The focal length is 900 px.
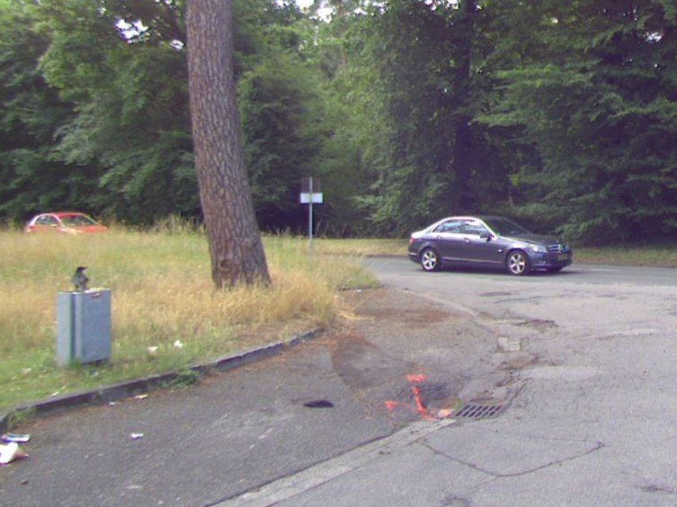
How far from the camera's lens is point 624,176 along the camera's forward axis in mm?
27549

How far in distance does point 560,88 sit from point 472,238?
6.97 m

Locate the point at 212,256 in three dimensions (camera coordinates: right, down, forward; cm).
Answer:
(-181, 3, 1398)

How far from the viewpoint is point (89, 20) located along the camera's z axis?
4826cm

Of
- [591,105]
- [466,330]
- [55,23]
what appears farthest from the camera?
[55,23]

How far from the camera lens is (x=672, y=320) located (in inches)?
508

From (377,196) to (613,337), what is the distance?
24116 millimetres

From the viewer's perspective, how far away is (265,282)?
46.2 feet

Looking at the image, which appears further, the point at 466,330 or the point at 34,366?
the point at 466,330

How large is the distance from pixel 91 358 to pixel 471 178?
1084 inches

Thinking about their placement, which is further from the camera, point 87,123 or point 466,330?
point 87,123

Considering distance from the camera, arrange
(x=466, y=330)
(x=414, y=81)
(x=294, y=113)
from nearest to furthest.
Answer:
(x=466, y=330) → (x=414, y=81) → (x=294, y=113)

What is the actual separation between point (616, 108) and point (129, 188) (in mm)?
26078

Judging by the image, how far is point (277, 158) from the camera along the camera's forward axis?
41258 mm

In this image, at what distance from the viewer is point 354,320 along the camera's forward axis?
13278 millimetres

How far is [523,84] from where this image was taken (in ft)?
87.4

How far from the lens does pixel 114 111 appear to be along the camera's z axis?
46660 millimetres

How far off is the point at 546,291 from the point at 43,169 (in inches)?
1755

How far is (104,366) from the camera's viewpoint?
8.66 metres

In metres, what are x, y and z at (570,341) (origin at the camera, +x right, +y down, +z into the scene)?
(3.05, 1.12, 11.54)

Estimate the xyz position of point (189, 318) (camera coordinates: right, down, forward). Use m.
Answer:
(-1.76, 0.76, 11.59)

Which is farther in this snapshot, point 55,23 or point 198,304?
point 55,23

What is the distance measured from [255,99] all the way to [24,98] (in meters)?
18.6
